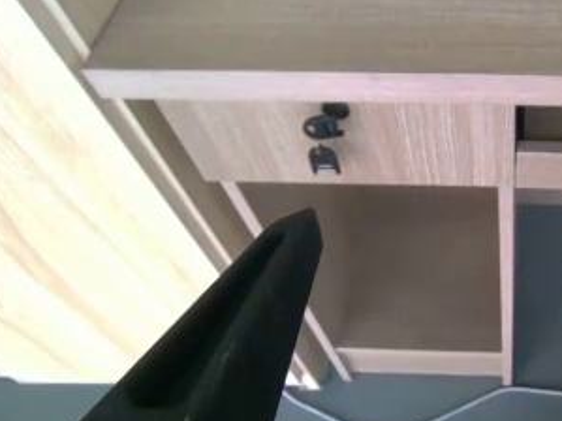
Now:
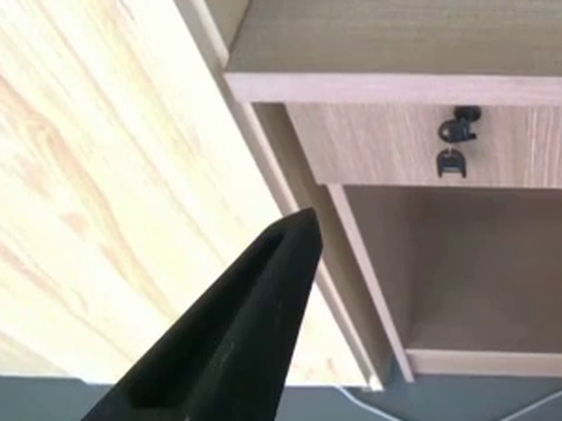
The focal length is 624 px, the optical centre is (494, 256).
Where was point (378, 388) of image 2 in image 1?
[314, 386]
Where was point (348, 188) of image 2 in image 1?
[243, 186]
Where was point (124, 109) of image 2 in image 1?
out of view
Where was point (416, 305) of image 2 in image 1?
[348, 303]
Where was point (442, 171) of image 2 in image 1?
[316, 168]
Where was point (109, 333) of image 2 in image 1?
[29, 331]
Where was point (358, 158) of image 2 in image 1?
[239, 155]
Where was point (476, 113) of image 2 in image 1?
[344, 110]
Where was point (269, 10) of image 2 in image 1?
[138, 9]
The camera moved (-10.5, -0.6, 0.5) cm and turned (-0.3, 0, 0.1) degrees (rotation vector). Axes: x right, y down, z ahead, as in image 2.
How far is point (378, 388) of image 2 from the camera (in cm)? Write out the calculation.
Match in image 1: (314, 386)
Lens distortion: small
With the camera's turn undone = (314, 386) rotated by (0.3, 0, -0.1) degrees = (314, 383)
Parallax in x = 314 - 378 = -64 px
Pixels from centre = 314 - 494 = -180 px
Depth = (focal length * move right - pixels from centre * move ahead) / parallax = (624 * (-10.5) - (-180) * 0.5) / (-64) = (-6552 - (-90)) / (-64) = -6462 / (-64) = 101.0 cm
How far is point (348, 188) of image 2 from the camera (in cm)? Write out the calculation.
Match in image 1: (243, 186)
Lens distortion: small
With the camera's turn undone = (243, 186) rotated by (0.3, 0, -0.1) degrees = (243, 183)
Parallax in x = 243 - 348 = -105 px
Pixels from centre = 243 - 494 = -251 px
Depth = (focal length * move right - pixels from centre * move ahead) / parallax = (624 * (-10.5) - (-251) * 0.5) / (-105) = (-6552 - (-125.5)) / (-105) = -6426.5 / (-105) = 61.2 cm
